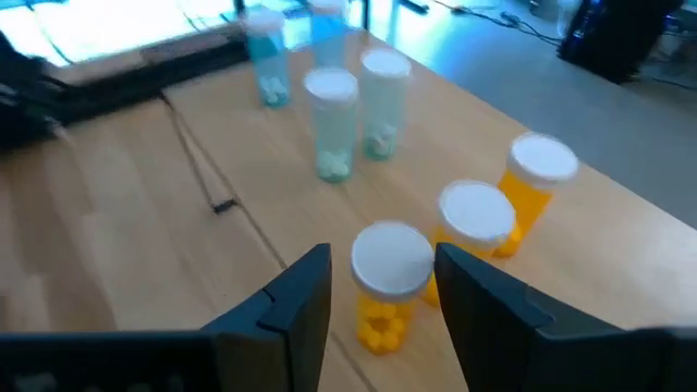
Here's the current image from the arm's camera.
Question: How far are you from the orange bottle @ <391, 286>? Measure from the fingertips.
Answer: 0.009 meters.

